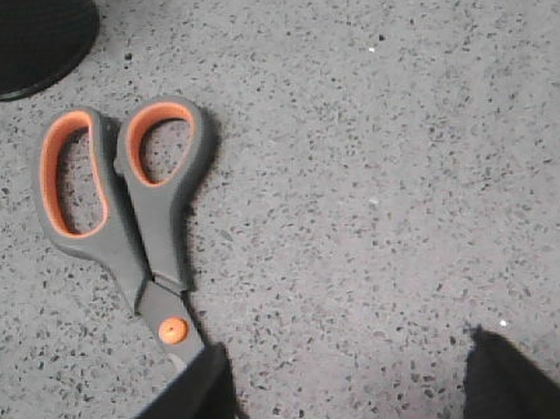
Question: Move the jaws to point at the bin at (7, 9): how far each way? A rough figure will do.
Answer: Left 154 mm, then up 57 mm.

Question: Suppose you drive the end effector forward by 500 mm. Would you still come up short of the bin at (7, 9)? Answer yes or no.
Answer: No.

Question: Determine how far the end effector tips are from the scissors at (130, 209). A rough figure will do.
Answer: Roughly 177 mm.

